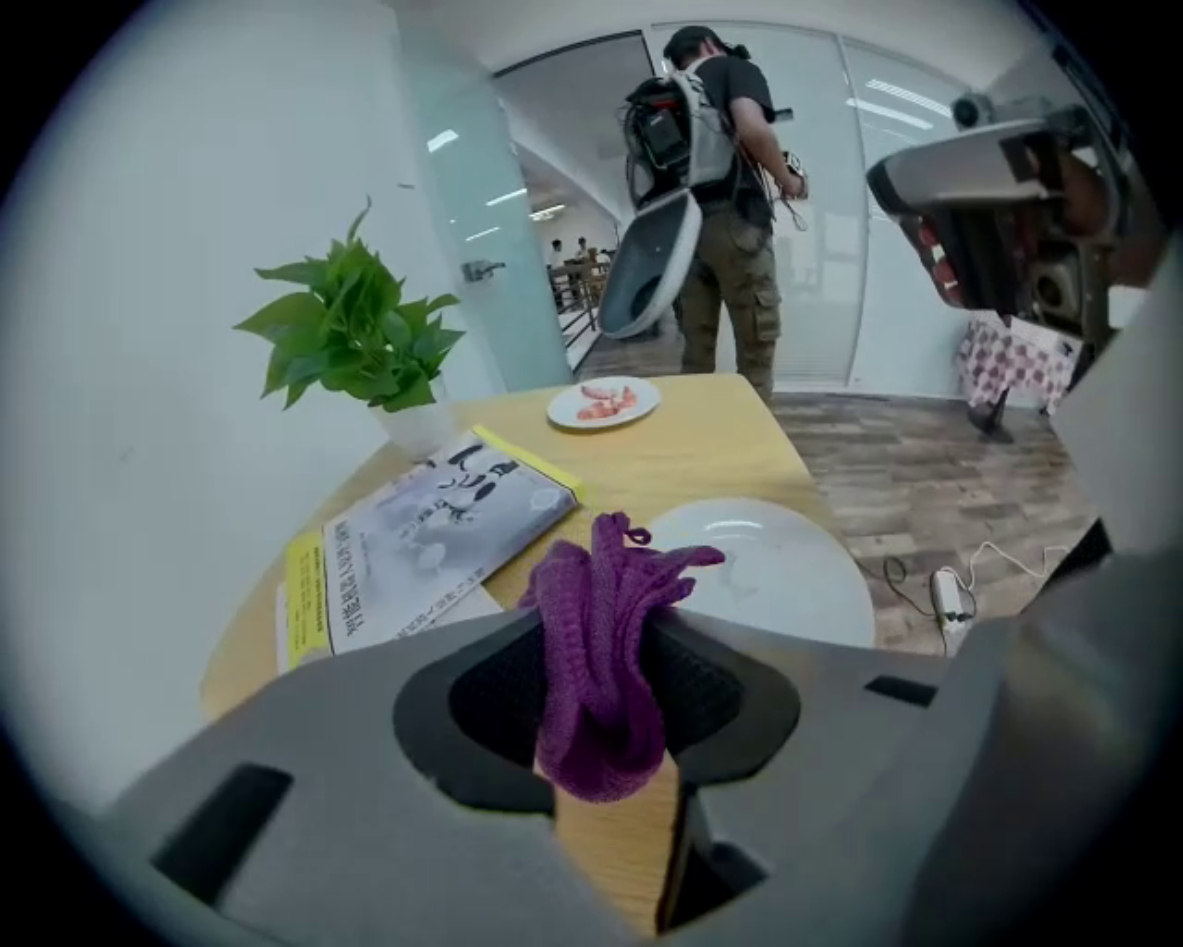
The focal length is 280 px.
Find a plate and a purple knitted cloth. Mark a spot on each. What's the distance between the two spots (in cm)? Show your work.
Plate: at (601, 402), depth ~ 37.5 cm
Purple knitted cloth: at (594, 722), depth ~ 7.7 cm
Difference in the image plane ~ 17.9 cm
Depth difference = 37.5 - 7.7 = 29.8 cm
Straight-line distance = sqrt(difference in the image plane**2 + depth difference**2) = sqrt(17.9**2 + 29.8**2) = 34.8 cm
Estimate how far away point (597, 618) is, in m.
0.091
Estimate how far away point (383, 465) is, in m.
0.360
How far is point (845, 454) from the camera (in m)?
1.141
